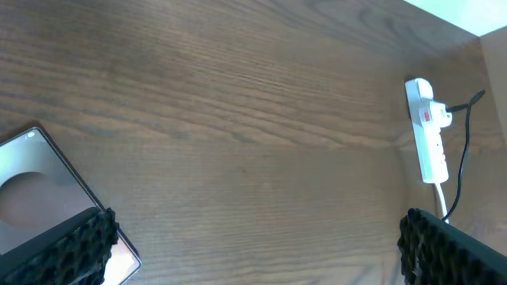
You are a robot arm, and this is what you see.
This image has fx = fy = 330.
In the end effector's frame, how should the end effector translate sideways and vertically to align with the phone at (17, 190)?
Shift 0.204 m to the left and 0.107 m down.
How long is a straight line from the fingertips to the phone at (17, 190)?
Looks like 0.271 m.
